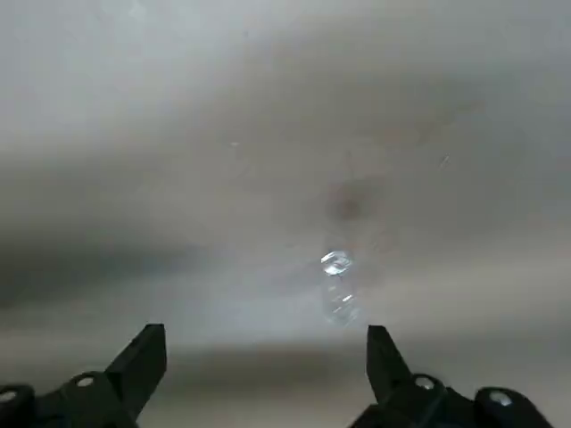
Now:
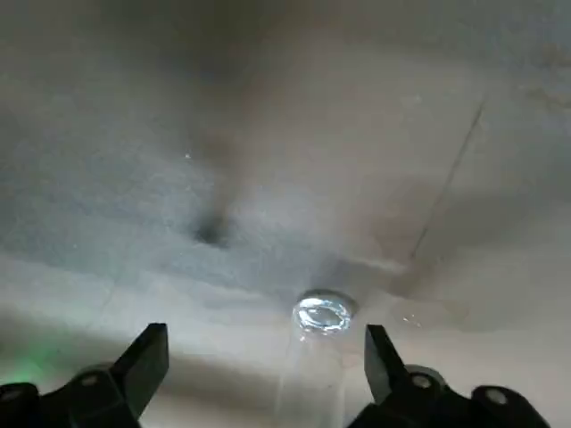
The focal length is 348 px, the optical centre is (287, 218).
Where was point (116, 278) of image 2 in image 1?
[236, 283]
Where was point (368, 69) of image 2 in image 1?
[311, 151]
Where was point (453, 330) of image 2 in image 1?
[400, 245]
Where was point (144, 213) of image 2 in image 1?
[248, 235]
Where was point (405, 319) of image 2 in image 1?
[376, 248]
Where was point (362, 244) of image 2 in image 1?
[338, 214]
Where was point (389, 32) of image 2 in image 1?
[313, 140]
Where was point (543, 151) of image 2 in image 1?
[375, 156]
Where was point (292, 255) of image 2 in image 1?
[313, 232]
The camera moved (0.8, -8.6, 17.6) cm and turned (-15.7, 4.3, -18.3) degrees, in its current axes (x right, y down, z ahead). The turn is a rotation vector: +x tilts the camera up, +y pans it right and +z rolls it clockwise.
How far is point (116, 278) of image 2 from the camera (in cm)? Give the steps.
Same point in image 1: (236, 283)
Lens distortion: small
Without the rotation = (236, 283) rotated by (15.7, -4.3, 18.3) degrees = (207, 165)
Parallax in y = 165 − 278 = -113 px
Pixels from centre = 165 − 218 = -53 px
Depth = (focal length × move down − pixels from centre × move ahead) ÷ parallax = (348 × (-8.6) − (-53) × 17.6) ÷ (-113) = (-2992.8 − (-932.8)) ÷ (-113) = -2060 ÷ (-113) = 18.2 cm
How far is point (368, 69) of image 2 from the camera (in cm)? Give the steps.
Same point in image 1: (311, 151)
Lens distortion: small
Without the rotation = (311, 151) rotated by (15.7, -4.3, 18.3) degrees = (324, 54)
Parallax in x = 324 − 368 = -44 px
Pixels from centre = 324 − 287 = 37 px
Depth = (focal length × move right − pixels from centre × move ahead) ÷ parallax = (348 × 0.8 − 37 × 17.6) ÷ (-44) = (278.4 − 651.2) ÷ (-44) = -372.8 ÷ (-44) = 8.5 cm
